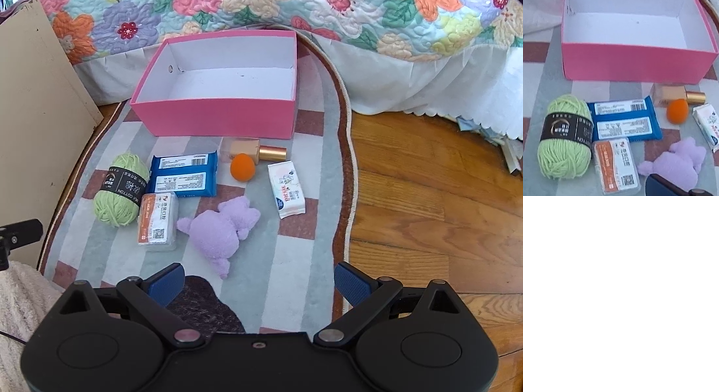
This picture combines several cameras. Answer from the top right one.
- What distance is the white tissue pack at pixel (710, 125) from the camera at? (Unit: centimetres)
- 43.7 cm
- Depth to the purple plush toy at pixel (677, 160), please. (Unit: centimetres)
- 36.6 cm
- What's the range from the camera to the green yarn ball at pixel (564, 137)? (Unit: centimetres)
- 32.2 cm
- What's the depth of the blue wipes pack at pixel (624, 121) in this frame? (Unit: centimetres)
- 41.5 cm
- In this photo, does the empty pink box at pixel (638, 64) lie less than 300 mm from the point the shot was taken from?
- No
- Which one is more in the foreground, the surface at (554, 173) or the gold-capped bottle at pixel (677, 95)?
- The surface at (554, 173)
